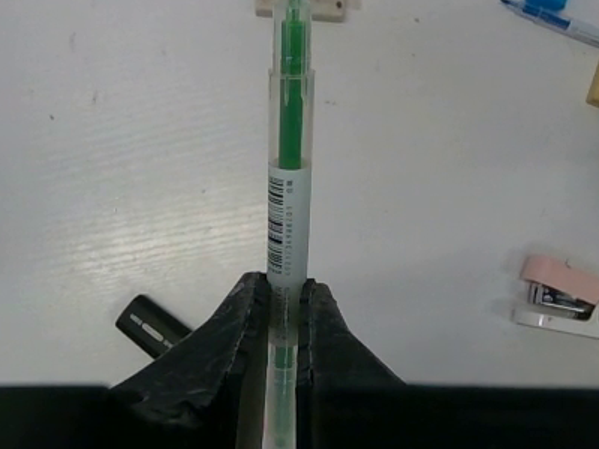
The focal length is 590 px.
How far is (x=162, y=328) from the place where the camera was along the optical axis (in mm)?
338

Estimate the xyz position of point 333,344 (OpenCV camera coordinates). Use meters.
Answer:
(0.006, 0.020, 0.097)

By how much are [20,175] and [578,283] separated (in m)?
0.337

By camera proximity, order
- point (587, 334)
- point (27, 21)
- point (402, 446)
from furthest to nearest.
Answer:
point (27, 21) → point (587, 334) → point (402, 446)

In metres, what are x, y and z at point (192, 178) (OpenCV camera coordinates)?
(-0.064, -0.027, 0.356)

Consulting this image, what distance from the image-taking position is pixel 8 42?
1.175 feet

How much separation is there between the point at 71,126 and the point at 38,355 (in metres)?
0.137

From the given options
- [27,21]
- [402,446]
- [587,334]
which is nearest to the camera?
[402,446]

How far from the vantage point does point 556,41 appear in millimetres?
371

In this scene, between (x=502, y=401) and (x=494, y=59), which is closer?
(x=502, y=401)

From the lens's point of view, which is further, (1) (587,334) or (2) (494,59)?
(2) (494,59)

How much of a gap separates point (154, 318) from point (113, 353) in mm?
36

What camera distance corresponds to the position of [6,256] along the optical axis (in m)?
0.349

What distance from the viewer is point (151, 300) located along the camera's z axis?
34.8 centimetres

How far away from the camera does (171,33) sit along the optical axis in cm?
36.2

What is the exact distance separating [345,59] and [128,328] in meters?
0.208

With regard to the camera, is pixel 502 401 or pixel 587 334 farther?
pixel 587 334

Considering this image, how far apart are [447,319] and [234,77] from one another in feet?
0.646

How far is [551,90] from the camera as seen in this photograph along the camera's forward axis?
368mm

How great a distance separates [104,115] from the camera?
1.171ft

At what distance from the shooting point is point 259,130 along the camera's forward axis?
360mm

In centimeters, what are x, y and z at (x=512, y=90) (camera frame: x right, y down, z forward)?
(13.5, -8.4, 36.8)

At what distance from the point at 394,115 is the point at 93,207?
0.191 m
